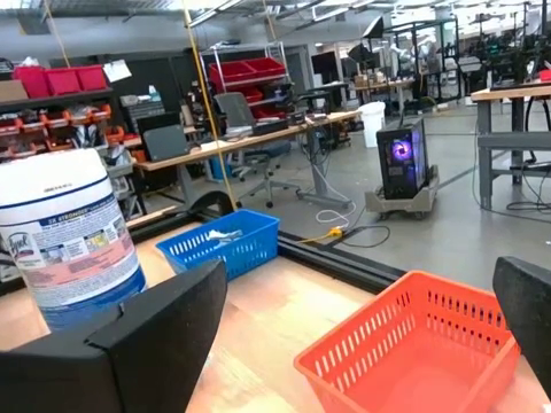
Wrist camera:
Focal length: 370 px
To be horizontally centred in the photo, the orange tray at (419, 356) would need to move left.
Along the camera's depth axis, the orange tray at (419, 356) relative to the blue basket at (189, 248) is closer.
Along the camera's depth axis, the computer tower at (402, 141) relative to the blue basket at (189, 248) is farther.
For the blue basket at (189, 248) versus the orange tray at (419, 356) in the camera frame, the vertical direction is up.
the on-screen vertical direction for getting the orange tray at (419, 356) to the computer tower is up
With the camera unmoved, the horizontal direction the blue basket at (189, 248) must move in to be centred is right.
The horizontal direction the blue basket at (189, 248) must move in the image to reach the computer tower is right.
